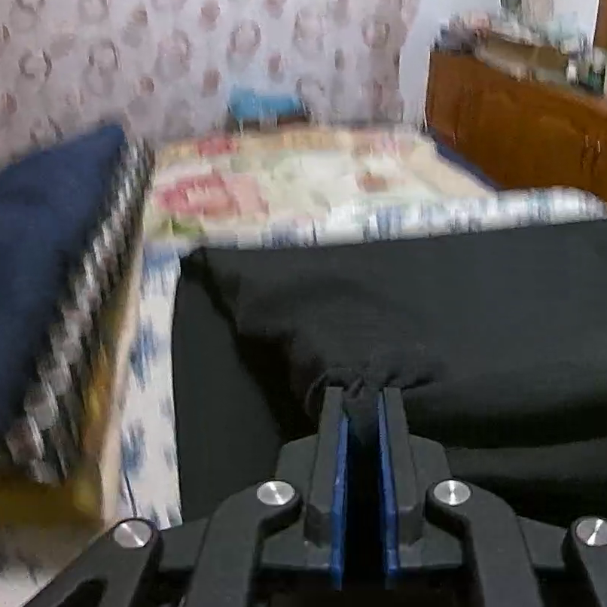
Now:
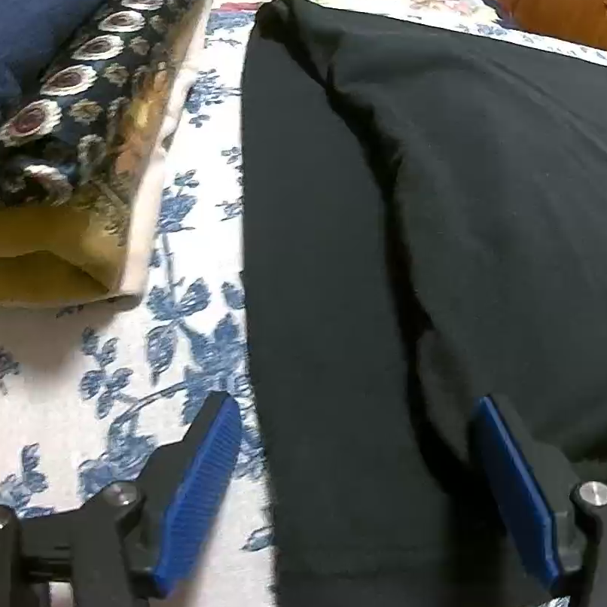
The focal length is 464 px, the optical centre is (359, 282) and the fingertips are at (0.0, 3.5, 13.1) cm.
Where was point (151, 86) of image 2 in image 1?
[98, 370]
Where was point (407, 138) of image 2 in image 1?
[298, 365]
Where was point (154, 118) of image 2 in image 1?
[103, 397]
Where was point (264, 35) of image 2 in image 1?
[188, 280]
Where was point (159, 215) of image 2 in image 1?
[121, 464]
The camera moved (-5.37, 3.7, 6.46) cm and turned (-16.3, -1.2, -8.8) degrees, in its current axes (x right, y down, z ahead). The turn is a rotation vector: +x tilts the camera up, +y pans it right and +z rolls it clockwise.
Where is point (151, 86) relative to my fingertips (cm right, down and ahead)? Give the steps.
Same point in image 1: (98, 370)
Lens distortion: too large to triangulate
Depth by eye ≈ 14.3 cm
Right of the camera ≈ -7.4 cm
Down from the camera ≈ -7.0 cm
Offset = (right, down, depth) − fingertips = (-7.4, -7.0, 14.3) − (0.0, 3.5, 13.1) = (-7.4, -10.5, 1.2) cm
Is that point where the fingertips would close? no
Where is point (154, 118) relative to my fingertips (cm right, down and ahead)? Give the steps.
Same point in image 1: (103, 397)
Lens distortion: too large to triangulate
Depth by eye ≈ 14.5 cm
Right of the camera ≈ -7.3 cm
Down from the camera ≈ -5.8 cm
Offset = (right, down, depth) − fingertips = (-7.3, -5.8, 14.5) − (0.0, 3.5, 13.1) = (-7.3, -9.3, 1.4) cm
Is that point where the fingertips would close? no
